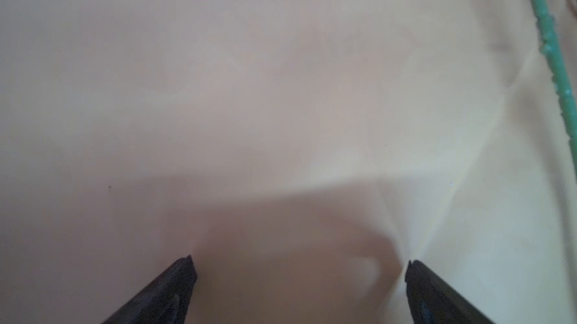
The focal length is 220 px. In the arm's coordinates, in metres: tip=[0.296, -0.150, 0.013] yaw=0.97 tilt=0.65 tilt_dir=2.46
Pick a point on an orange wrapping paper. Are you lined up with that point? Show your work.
Orange wrapping paper: at (269, 94)
Where the gripper would land, going straight down: (295, 269)
Offset right in the picture ≈ -0.013 m
Offset up in the picture ≈ 0.078 m
Picture right, in the arm's axes = (cos(yaw), sin(yaw)) = (cos(0.97), sin(0.97)) = (0.565, 0.825)
Picture up, in the arm's axes = (-sin(yaw), cos(yaw)) = (-0.825, 0.565)
Move = offset right × picture right + offset up × picture up = -0.013 × (0.565, 0.825) + 0.078 × (-0.825, 0.565) = (-0.072, 0.033) m
Goal = tip + move = (0.296, -0.150) + (-0.072, 0.033) = (0.224, -0.117) m
Length of the move = √((-0.072)² + 0.033²) = 0.079 m
Lined up (within 0.02 m)? 0.079 ≥ 0.02, so no
